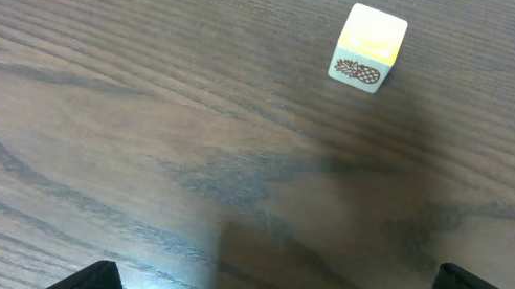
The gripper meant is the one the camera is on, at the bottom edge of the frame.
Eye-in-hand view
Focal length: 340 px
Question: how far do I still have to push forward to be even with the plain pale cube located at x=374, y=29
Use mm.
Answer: 112

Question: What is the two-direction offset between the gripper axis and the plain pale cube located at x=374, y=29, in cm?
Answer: 5.1 right and 5.6 up

